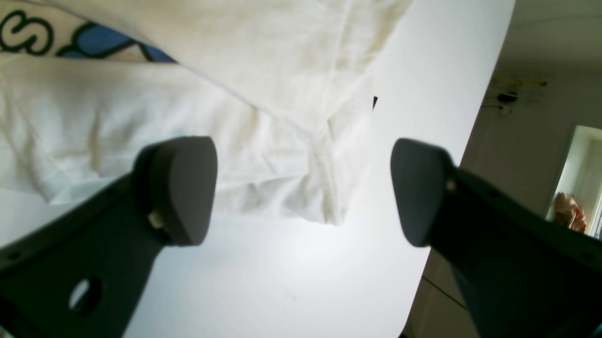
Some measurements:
What's the camera's distance to the spot at (381,301)?
30.5 centimetres
From this vantage point, how far off is the spot at (174,193)?
7.0 centimetres
Who is nearer to the camera, the spot at (167,291) or the spot at (385,83)?
The spot at (167,291)
Is the spot at (314,75) less than 9.8 centimetres away from where the picture was taken? Yes or no?
No
Is the spot at (383,124) set back farther from the camera than the spot at (182,217)? Yes or no?
Yes
